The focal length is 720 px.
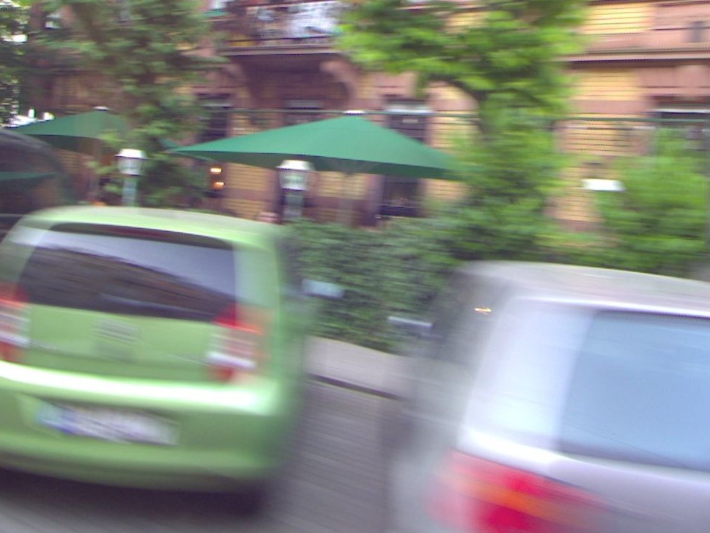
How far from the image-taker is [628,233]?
6.89 metres

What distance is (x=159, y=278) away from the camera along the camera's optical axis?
357cm

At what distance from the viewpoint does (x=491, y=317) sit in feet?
8.63

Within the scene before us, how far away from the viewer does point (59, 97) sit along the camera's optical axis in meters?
18.3

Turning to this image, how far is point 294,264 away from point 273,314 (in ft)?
4.55

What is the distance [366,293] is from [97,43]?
6.43m

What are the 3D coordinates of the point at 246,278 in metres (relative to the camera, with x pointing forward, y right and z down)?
(3.60, -0.54, 0.06)

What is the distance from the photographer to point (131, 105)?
12.4 metres

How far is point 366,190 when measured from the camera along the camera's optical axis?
13.5 meters

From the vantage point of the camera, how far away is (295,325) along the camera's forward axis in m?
4.12

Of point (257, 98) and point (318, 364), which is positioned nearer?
point (318, 364)

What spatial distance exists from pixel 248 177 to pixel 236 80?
6.27 ft

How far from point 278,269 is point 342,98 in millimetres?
10421

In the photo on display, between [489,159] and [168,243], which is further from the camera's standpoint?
[489,159]

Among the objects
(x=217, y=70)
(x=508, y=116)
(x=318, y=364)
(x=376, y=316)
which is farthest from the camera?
(x=217, y=70)

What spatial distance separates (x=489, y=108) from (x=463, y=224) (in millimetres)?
2031

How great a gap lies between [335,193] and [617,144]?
525 cm

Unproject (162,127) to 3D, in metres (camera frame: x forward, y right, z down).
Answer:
(12.06, -3.22, -2.24)

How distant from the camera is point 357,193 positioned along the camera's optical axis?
1369cm

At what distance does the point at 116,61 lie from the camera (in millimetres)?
11646

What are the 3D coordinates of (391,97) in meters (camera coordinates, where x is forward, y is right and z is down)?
(13.42, 0.68, -3.02)

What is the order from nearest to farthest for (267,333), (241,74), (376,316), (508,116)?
1. (267,333)
2. (508,116)
3. (376,316)
4. (241,74)

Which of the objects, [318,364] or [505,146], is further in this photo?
[505,146]
